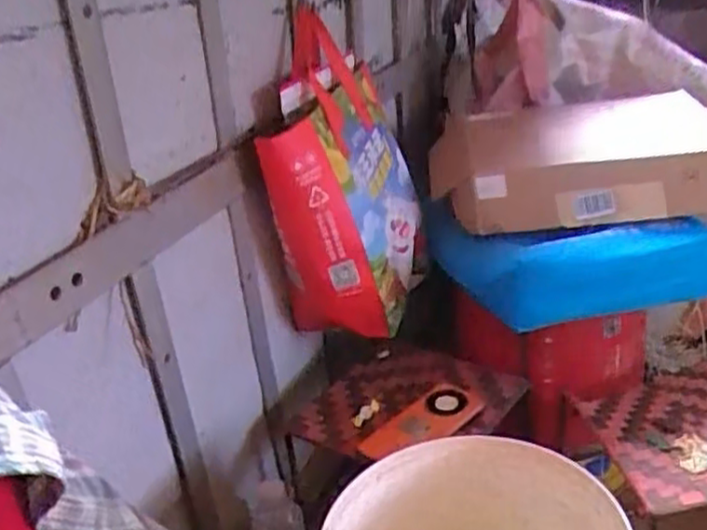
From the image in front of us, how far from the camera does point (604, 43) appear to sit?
115.3cm

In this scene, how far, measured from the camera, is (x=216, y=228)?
2.721 ft

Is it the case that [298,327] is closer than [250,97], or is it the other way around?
[250,97]

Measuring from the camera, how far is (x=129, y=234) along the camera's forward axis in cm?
67.0

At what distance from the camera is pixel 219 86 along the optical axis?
72.3 centimetres

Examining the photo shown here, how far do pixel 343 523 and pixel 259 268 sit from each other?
32.9cm

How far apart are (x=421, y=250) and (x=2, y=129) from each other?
580 millimetres

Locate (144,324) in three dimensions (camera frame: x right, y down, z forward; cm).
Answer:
(-19.2, 5.5, 68.6)

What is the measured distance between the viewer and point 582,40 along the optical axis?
1088mm

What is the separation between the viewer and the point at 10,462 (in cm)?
24.3

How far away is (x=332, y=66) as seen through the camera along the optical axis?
83.5 centimetres

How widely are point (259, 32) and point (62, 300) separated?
340 mm

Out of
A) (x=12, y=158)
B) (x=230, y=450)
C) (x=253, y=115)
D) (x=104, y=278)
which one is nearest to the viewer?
(x=12, y=158)

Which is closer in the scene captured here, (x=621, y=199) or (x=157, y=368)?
(x=157, y=368)

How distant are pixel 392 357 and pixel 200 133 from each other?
0.415 m

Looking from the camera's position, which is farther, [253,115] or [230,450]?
[230,450]

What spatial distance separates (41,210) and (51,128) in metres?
0.062

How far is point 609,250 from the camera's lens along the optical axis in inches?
32.76

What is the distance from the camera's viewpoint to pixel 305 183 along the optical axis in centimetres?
80.6

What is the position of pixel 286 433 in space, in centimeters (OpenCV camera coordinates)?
(-8.3, 21.0, 90.8)

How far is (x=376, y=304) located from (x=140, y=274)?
32.4 cm

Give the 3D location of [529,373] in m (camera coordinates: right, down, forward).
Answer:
(0.233, 0.145, 0.941)

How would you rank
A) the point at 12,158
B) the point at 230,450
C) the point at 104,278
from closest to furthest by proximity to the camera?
the point at 12,158 < the point at 104,278 < the point at 230,450
